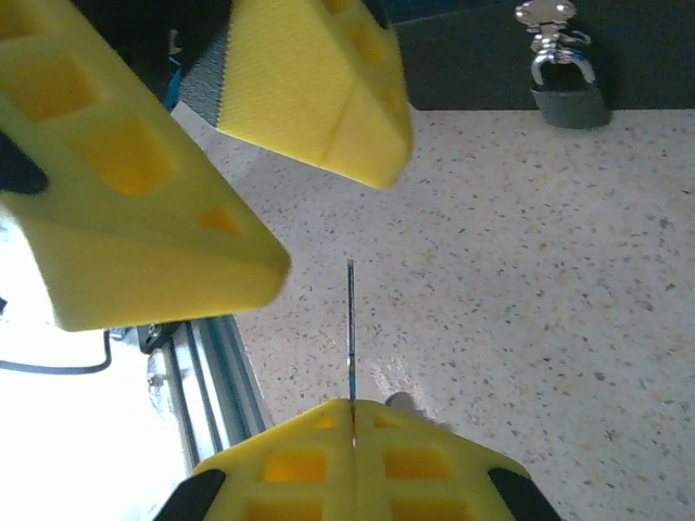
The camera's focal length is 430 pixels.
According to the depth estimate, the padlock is 20 cm from the camera.
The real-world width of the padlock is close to 3 cm.
